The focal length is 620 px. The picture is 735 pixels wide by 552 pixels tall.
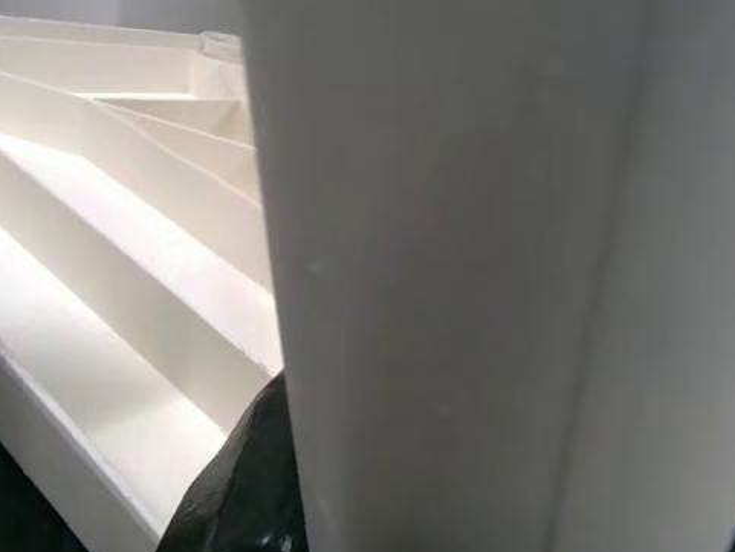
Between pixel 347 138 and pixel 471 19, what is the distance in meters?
0.013

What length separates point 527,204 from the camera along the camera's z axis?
4.8 cm

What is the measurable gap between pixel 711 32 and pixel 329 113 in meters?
0.029

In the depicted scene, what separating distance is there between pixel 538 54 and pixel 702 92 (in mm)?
13

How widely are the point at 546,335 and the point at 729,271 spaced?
1.6 cm

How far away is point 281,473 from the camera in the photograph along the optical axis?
6.2cm

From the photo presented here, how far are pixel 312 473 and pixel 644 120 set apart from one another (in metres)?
0.042

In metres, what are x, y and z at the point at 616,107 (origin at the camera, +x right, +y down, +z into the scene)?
(0.019, -0.012, 0.045)

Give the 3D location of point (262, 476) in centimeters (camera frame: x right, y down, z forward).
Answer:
(-1.0, 2.0, 6.2)

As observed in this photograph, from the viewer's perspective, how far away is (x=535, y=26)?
1.72 inches

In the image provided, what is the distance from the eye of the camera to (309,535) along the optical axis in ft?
0.197

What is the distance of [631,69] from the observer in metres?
0.044

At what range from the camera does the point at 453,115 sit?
47 millimetres

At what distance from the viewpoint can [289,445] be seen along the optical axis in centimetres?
6.5

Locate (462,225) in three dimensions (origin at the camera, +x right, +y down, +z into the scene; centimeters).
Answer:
(0.8, -0.4, 5.0)

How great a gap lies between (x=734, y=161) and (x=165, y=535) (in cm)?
6.1

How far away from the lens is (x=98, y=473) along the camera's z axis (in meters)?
0.148

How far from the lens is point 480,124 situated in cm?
4.7
